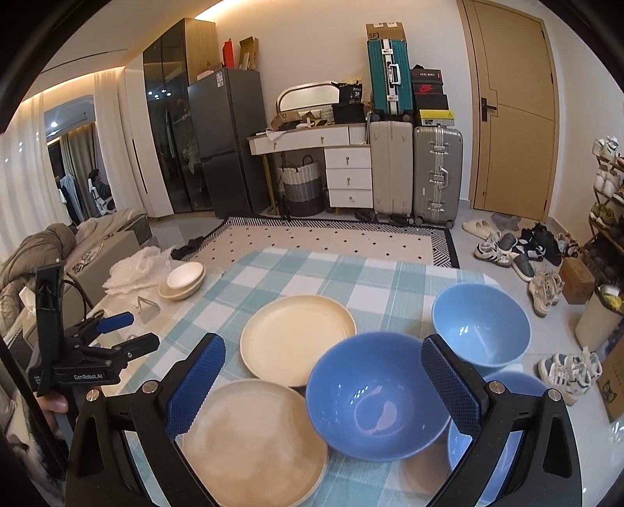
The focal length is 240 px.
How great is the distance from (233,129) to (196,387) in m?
2.351

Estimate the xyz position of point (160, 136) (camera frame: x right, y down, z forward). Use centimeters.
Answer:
(-215.1, -174.3, 225.3)

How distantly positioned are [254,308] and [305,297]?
134 mm

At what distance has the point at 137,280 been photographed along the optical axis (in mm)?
807

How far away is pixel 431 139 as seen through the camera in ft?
4.741

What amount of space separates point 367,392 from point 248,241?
184.1 centimetres

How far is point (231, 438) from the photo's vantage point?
0.275 metres

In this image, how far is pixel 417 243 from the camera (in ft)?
5.422

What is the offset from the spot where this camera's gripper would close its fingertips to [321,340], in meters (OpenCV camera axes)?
(-0.003, 0.100, 0.312)

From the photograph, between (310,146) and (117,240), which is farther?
(310,146)

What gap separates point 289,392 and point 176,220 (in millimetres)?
3273

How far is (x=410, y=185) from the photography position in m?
1.737

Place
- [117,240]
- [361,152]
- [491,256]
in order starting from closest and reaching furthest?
[117,240] → [491,256] → [361,152]

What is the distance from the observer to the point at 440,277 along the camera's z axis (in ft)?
1.828

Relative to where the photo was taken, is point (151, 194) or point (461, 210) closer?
point (461, 210)

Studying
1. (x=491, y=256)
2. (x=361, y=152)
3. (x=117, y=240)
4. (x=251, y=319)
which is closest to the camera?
(x=251, y=319)

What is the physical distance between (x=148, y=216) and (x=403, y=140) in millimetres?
3780

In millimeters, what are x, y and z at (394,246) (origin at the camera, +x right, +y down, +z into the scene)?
(511, -155, 1652)

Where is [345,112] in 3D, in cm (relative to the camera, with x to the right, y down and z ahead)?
(18.3, -125.2, 161.4)

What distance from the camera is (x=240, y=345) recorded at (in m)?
0.418

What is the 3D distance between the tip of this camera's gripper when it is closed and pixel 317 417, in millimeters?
185

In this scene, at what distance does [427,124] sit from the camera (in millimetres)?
1494

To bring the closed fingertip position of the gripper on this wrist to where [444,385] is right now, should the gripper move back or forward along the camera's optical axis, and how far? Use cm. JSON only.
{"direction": "back", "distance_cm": 5.0}

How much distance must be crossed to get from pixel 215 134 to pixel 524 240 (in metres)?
2.949

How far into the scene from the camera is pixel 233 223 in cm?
235.0

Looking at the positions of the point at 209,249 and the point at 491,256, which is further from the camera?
the point at 209,249

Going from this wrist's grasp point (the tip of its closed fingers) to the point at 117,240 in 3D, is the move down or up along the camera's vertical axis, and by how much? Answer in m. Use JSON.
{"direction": "up", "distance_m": 0.202}
